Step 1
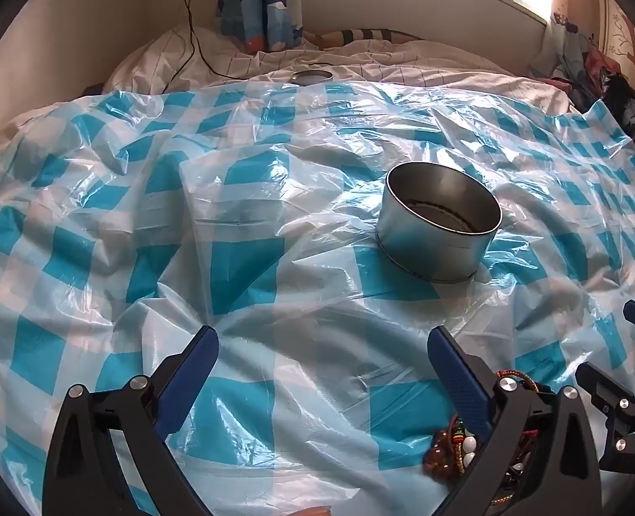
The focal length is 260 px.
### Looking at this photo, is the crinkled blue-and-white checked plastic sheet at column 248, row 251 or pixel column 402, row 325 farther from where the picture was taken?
crinkled blue-and-white checked plastic sheet at column 248, row 251

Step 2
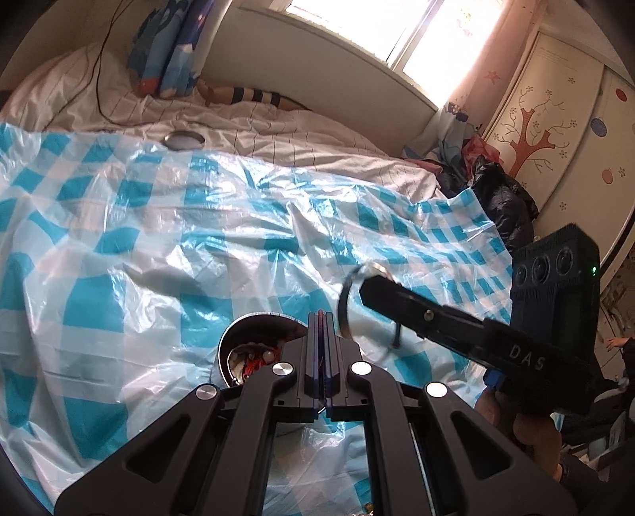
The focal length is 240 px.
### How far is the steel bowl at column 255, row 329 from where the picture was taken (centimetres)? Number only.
20.3

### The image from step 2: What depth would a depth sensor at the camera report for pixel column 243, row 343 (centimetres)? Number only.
19.7

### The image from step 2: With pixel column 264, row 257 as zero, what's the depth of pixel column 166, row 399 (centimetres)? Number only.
-17.4

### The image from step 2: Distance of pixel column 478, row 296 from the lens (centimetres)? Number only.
51.5

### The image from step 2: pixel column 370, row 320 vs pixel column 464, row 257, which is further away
pixel column 464, row 257

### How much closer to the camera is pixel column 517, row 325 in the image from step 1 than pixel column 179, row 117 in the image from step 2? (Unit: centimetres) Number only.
35.1

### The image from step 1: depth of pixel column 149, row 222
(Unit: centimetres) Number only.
20.3

